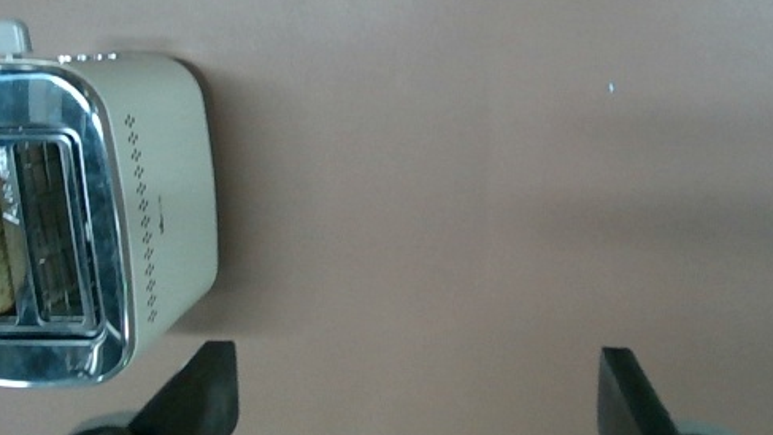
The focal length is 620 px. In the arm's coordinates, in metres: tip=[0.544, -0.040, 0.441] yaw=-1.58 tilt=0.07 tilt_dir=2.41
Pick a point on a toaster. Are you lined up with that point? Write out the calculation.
Toaster: at (91, 140)
Going straight down, the gripper lands at: (467, 149)
Offset right in the image ≈ -0.262 m
Offset up in the image ≈ 0.034 m
Image right, in the arm's axes = (cos(yaw), sin(yaw)) = (cos(-1.58), sin(-1.58)) = (-0.009, -1.000)
Image up, in the arm's axes = (-sin(yaw), cos(yaw)) = (1.000, -0.009)
Move = offset right × image right + offset up × image up = -0.262 × (-0.009, -1.000) + 0.034 × (1.000, -0.009) = (0.036, 0.262) m
Goal = tip + move = (0.544, -0.040) + (0.036, 0.262) = (0.580, 0.222) m
Distance to move = √(0.036² + 0.262²) = 0.264 m
Lined up (within 0.02 m)? 0.264 ≥ 0.02, so no
